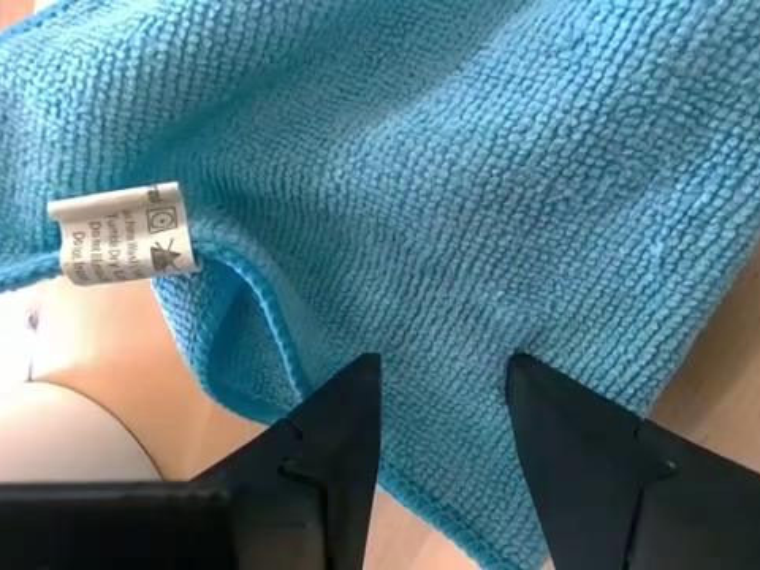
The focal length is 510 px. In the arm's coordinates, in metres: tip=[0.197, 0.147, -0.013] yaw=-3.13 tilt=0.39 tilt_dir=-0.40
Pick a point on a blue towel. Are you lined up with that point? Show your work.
Blue towel: pixel (486, 174)
Going straight down, the gripper lands at: (455, 378)
Gap right in the picture ≈ 0.006 m
Gap up in the picture ≈ 0.042 m
Picture right, in the arm's axes = (cos(yaw), sin(yaw)) = (cos(-3.13), sin(-3.13)) = (-1.000, -0.012)
Picture up, in the arm's axes = (-sin(yaw), cos(yaw)) = (0.012, -1.000)
Move = gap right · picture right + gap up · picture up = 0.006 · (-1.000, -0.012) + 0.042 · (0.012, -1.000) = (-0.005, -0.042) m
Target = tip + move = (0.197, 0.147) + (-0.005, -0.042) = (0.192, 0.105) m
Distance to move = √((-0.005)² + (-0.042)²) = 0.042 m
Lined up (within 0.02 m)? 0.042 ≥ 0.02, so no
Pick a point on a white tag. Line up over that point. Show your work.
White tag: pixel (124, 227)
Going straight down, the gripper lands at: (455, 378)
Gap right in the picture ≈ -0.059 m
Gap up in the picture ≈ 0.033 m
Picture right, in the arm's axes = (cos(yaw), sin(yaw)) = (cos(-3.13), sin(-3.13)) = (-1.000, -0.012)
Picture up, in the arm's axes = (-sin(yaw), cos(yaw)) = (0.012, -1.000)
Move = gap right · picture right + gap up · picture up = -0.059 · (-1.000, -0.012) + 0.033 · (0.012, -1.000) = (0.059, -0.032) m
Target = tip + move = (0.197, 0.147) + (0.059, -0.032) = (0.256, 0.115) m
Distance to move = √(0.059² + (-0.032)²) = 0.067 m
Already lined up (within 0.02 m)? 0.067 ≥ 0.02, so no
